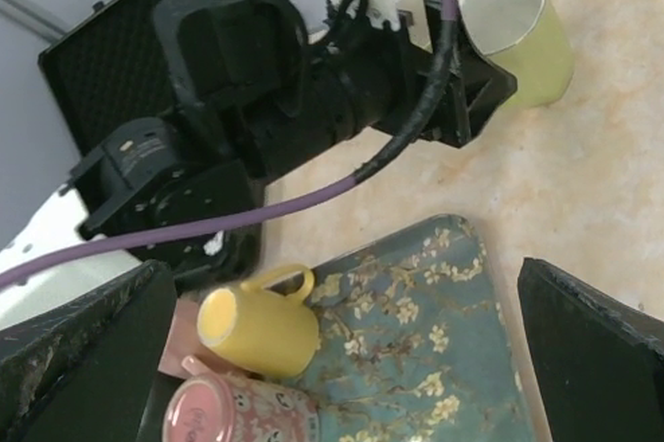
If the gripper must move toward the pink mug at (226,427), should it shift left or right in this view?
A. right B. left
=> B
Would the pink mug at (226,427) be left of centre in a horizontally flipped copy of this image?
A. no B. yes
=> A
